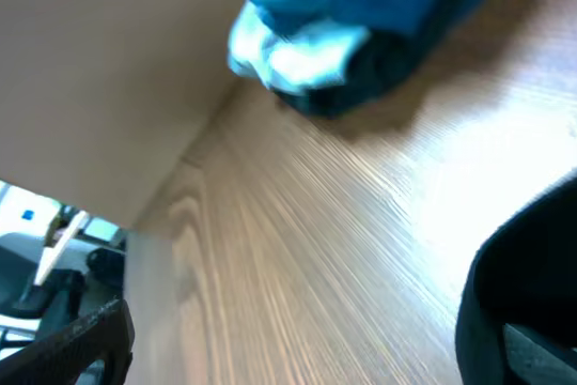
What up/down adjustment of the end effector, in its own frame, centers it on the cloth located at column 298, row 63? 1.8in up
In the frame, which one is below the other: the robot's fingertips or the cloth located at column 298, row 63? the robot's fingertips
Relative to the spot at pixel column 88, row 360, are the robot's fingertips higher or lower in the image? higher
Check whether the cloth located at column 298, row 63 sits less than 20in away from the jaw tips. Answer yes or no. yes
